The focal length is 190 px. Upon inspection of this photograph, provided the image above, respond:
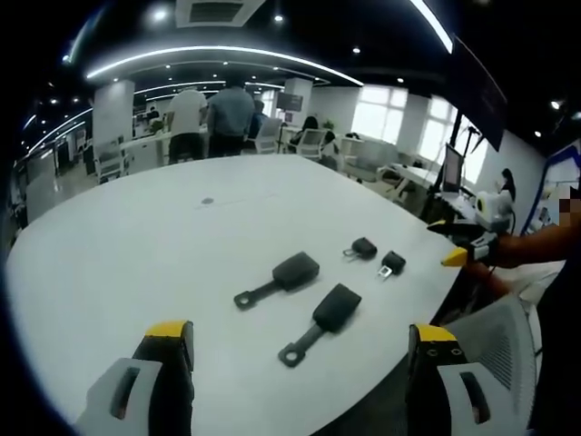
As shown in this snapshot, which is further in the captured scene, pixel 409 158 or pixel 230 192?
pixel 409 158

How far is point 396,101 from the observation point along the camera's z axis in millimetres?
3479

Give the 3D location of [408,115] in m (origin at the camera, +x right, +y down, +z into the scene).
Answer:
(2.584, -2.730, 3.354)

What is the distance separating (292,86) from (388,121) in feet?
10.74

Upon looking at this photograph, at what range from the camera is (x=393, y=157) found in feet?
8.52

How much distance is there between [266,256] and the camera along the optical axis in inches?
14.96

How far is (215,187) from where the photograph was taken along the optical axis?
642 millimetres

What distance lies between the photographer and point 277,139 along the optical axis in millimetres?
2917

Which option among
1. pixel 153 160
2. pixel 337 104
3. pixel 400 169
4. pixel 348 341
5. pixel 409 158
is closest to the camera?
pixel 348 341

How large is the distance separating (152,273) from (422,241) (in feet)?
2.36

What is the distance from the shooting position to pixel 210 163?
0.93 metres

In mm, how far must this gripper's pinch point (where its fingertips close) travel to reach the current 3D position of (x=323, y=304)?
167

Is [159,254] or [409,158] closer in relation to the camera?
[159,254]

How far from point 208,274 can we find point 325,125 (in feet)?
19.89

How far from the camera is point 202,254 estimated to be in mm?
352

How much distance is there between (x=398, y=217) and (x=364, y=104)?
5205mm

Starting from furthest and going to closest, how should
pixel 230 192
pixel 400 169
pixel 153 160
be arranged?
1. pixel 153 160
2. pixel 400 169
3. pixel 230 192

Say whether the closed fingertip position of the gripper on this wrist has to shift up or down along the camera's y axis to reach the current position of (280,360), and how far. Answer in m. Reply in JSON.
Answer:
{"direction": "down", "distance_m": 0.109}

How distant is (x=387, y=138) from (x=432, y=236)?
449.8 centimetres

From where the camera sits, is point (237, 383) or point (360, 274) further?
point (360, 274)

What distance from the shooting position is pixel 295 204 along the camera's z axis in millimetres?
598

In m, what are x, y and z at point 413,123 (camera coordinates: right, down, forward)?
(2.639, -2.489, 3.329)

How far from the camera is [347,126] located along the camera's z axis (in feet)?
15.94

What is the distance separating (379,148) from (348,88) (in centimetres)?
347.6

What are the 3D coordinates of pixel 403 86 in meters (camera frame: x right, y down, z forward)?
(2.565, -3.564, 3.168)

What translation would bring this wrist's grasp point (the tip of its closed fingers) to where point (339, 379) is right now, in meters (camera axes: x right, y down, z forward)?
(0.049, 0.134, 0.077)

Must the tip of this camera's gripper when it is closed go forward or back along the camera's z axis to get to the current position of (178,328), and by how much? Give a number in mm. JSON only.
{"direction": "back", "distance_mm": 35}
